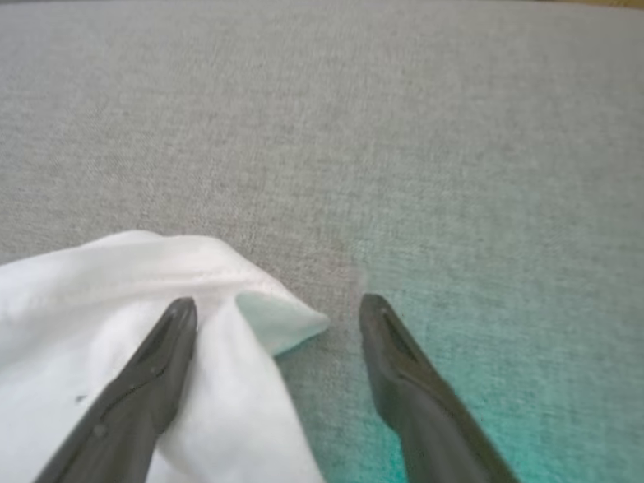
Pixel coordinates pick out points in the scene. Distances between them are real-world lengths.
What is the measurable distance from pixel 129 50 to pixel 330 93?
100 millimetres

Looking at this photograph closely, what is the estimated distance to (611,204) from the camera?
12.8 centimetres

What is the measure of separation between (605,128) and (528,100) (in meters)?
0.026

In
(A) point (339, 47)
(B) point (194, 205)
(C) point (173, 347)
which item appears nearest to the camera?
(C) point (173, 347)

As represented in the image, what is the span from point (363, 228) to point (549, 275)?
0.168ft

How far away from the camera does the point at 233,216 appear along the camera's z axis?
128 mm

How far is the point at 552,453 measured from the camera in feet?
0.309

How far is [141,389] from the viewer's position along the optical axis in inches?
2.92

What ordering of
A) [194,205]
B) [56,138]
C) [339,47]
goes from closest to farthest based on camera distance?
[194,205] < [56,138] < [339,47]

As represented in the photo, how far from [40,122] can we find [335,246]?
0.447ft

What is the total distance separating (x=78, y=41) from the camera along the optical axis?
191 millimetres

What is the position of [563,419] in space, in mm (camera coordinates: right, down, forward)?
(57, 42, 98)

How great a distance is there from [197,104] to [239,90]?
17 mm

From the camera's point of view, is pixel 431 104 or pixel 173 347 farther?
pixel 431 104

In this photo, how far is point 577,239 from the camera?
0.122 meters

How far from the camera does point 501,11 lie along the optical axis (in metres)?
0.184

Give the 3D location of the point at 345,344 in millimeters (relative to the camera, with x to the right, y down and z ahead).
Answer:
(6, 27, 105)

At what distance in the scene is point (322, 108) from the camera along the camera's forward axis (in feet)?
0.504

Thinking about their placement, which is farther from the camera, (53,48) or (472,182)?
(53,48)

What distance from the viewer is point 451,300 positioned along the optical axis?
0.369 ft

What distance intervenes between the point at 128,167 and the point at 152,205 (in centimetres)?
2.2

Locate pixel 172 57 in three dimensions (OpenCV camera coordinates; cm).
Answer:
(-6.6, -8.1, 17.8)

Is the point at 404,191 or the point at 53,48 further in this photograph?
the point at 53,48
